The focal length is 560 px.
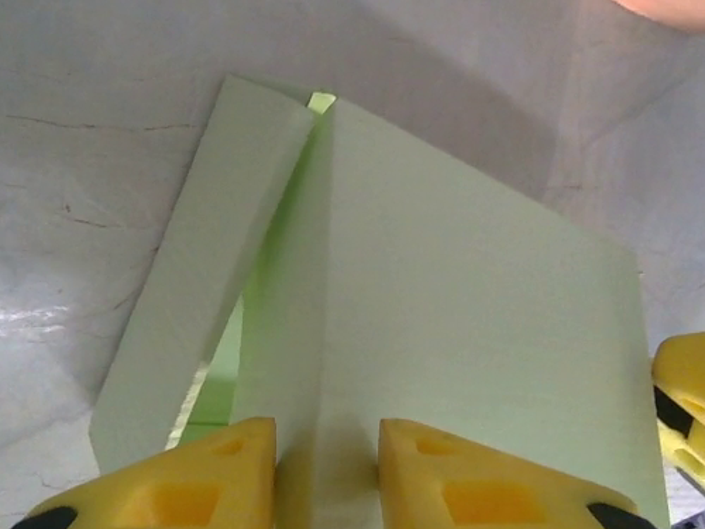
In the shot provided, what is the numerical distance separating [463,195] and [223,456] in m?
0.08

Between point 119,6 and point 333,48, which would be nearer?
point 119,6

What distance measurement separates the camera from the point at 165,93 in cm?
12.5

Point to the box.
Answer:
[446,308]

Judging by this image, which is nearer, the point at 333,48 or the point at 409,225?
the point at 409,225

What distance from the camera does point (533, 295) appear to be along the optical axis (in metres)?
0.14

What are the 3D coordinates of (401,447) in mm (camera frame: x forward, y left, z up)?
(79, -7, -26)

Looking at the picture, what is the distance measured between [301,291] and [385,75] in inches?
3.25

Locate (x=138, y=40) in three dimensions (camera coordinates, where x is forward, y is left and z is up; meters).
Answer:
(0.117, 0.047, 0.049)

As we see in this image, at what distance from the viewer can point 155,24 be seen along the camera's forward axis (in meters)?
0.12

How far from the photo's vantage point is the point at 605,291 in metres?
0.17

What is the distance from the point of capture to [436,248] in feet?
0.39

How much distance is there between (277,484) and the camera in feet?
0.29

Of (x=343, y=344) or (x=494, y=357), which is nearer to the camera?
(x=343, y=344)

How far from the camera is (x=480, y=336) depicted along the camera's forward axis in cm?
12.2

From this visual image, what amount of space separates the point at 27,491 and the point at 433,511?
136 mm

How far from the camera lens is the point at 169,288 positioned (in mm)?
130
